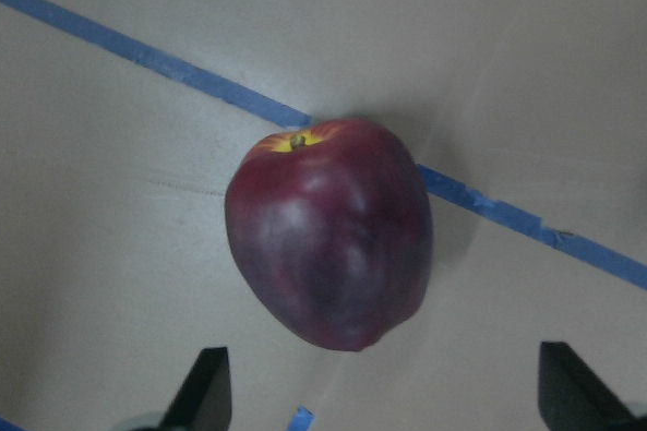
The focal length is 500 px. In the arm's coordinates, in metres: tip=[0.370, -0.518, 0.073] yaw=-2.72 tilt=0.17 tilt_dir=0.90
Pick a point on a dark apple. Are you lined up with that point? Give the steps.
Dark apple: at (327, 214)
Going straight down, the gripper lands at: (385, 336)
Offset right in the picture ≈ -0.017 m
Offset up in the picture ≈ 0.045 m
Picture right, in the arm's axes = (cos(yaw), sin(yaw)) = (cos(-2.72), sin(-2.72)) = (-0.912, -0.409)
Picture up, in the arm's axes = (-sin(yaw), cos(yaw)) = (0.409, -0.912)
Move = offset right × picture right + offset up × picture up = -0.017 × (-0.912, -0.409) + 0.045 × (0.409, -0.912) = (0.034, -0.034) m
New position = tip + move = (0.370, -0.518) + (0.034, -0.034) = (0.404, -0.552) m
Length of the move = √(0.034² + (-0.034)²) = 0.048 m
Lined up (within 0.02 m)? 0.048 ≥ 0.02, so no
